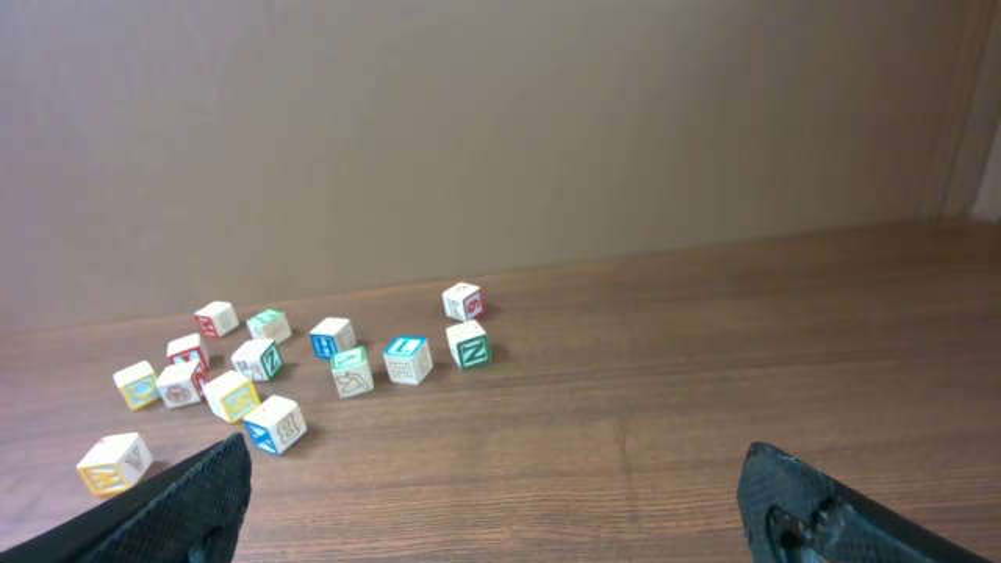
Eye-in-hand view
<question>To be centred horizontally in the shot, must the pale wooden letter cube at [349, 365] move to the right or to the left?</question>
<answer>right</answer>
<question>Does the width of the blue-marked cube at [409, 352] exceed 5.6 cm?</question>
<answer>No.</answer>
